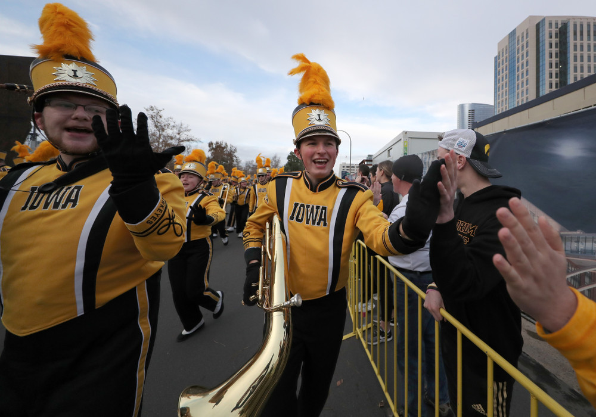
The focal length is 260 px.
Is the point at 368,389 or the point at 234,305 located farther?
the point at 234,305

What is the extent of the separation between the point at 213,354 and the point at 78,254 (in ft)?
8.33

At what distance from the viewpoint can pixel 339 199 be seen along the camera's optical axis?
1.93 metres

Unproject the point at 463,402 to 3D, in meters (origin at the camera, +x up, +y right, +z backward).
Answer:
(-1.07, 0.91, -1.42)

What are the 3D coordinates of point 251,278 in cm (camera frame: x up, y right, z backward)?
(-50, -33, -184)

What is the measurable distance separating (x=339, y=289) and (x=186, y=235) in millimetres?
2361

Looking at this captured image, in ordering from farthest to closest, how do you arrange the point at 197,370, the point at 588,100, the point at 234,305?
the point at 588,100
the point at 234,305
the point at 197,370

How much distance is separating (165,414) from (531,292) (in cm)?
293

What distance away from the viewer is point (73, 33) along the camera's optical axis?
4.58 feet

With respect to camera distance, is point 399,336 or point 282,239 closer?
point 282,239

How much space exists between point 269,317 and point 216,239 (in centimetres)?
937

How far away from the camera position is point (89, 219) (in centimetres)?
121

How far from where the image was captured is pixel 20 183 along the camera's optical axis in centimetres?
137

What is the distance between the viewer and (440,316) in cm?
153

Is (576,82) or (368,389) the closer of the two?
(368,389)

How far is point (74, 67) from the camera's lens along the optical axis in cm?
133

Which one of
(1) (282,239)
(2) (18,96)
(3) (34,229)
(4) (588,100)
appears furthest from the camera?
(4) (588,100)

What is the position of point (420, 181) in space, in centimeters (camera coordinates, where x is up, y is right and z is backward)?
(12, 57, -120)

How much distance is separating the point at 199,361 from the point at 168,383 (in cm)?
40

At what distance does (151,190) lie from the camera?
1065mm

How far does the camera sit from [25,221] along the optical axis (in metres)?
1.23

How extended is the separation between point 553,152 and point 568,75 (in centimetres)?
9113

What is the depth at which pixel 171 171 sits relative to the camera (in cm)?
145
